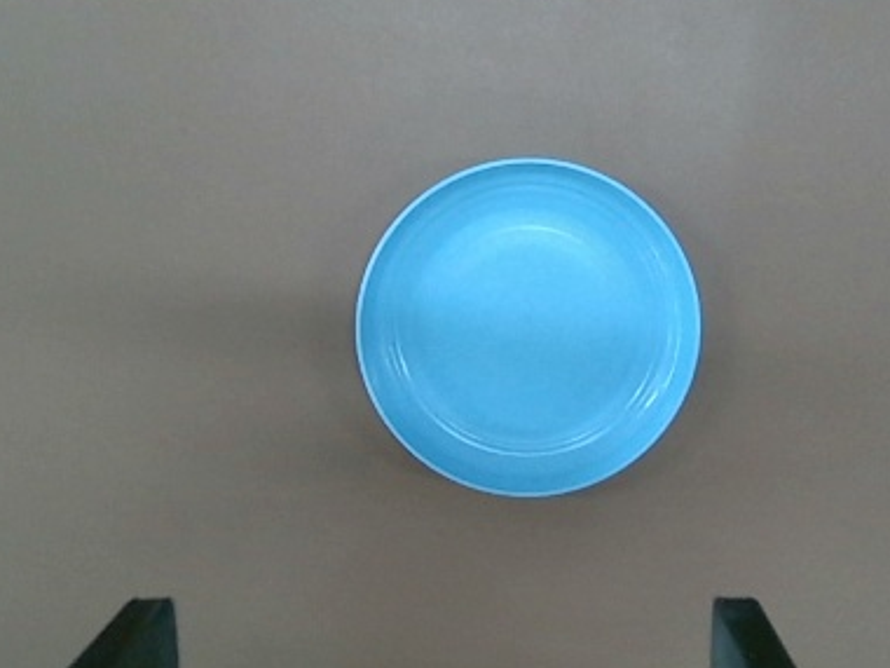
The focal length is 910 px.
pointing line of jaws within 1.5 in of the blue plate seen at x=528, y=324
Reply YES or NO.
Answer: YES
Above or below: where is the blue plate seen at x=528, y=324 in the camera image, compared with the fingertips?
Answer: above
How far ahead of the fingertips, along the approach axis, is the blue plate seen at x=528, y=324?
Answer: 37.6 cm
